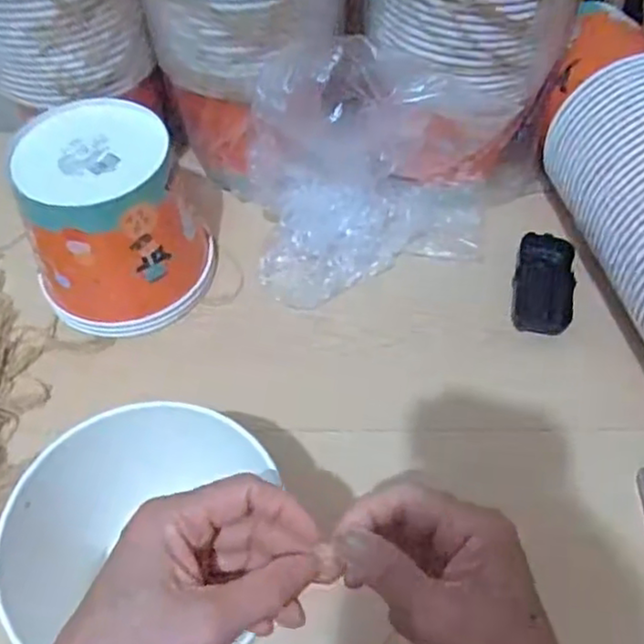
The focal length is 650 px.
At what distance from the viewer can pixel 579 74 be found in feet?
2.118

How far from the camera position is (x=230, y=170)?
26.14 inches

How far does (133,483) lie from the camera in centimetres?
38.6

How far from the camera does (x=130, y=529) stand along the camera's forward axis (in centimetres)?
30.5

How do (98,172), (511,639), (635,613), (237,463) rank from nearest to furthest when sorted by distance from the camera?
1. (511,639)
2. (237,463)
3. (635,613)
4. (98,172)

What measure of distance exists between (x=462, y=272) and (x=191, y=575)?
43.1 centimetres

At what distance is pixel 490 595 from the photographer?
0.963ft

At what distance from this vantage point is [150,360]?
24.55 inches

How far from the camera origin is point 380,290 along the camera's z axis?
647mm

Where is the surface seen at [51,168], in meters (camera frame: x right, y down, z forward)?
(-0.224, -0.128, 0.540)

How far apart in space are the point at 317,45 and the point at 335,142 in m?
0.083

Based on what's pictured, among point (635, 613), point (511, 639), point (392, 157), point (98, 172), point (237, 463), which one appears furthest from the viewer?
point (392, 157)

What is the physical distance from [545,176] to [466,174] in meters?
0.087

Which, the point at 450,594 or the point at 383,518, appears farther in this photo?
the point at 383,518

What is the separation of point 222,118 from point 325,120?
0.112 meters

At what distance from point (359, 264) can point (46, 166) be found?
295 millimetres

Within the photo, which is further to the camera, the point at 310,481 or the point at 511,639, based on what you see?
the point at 310,481

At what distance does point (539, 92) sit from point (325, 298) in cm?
29.0

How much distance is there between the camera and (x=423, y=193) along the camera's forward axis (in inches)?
26.06

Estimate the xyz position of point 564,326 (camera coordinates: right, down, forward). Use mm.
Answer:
(225, 4, 604)

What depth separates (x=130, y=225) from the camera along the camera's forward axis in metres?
0.528

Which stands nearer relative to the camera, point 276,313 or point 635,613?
point 635,613

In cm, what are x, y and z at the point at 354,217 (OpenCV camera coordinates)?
(3.2, -10.3, 64.4)
